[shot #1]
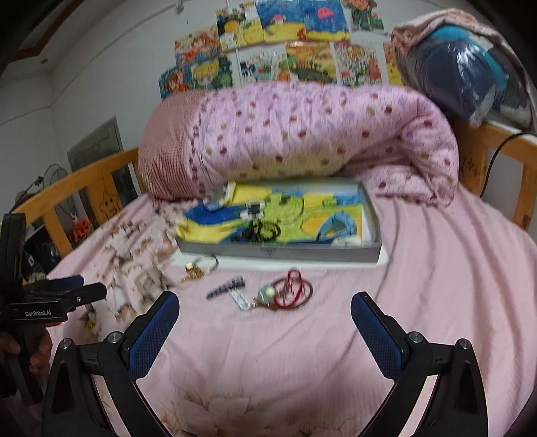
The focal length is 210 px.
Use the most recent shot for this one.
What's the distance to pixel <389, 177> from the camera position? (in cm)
40.0 centimeters
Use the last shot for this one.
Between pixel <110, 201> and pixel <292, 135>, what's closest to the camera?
pixel <292, 135>
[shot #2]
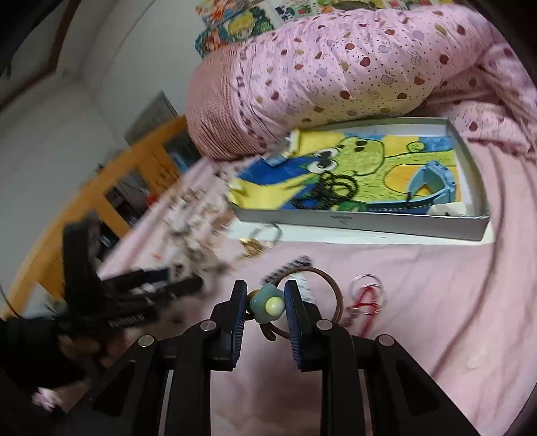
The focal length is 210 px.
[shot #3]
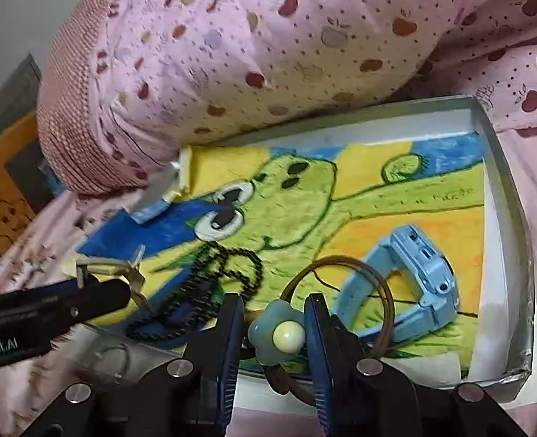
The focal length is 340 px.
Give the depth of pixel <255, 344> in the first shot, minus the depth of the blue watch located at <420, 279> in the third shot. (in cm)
5.7 centimeters
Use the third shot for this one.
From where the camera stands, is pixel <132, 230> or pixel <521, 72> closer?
pixel <521, 72>
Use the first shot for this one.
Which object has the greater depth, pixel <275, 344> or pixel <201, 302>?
pixel <201, 302>
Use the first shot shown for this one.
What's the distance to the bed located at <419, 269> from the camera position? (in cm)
21.7 centimeters
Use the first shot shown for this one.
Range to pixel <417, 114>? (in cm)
28.6 centimeters
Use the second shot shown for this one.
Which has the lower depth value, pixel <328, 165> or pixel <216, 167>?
pixel <328, 165>
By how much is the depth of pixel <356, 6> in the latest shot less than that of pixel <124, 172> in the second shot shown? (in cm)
27.3 centimeters
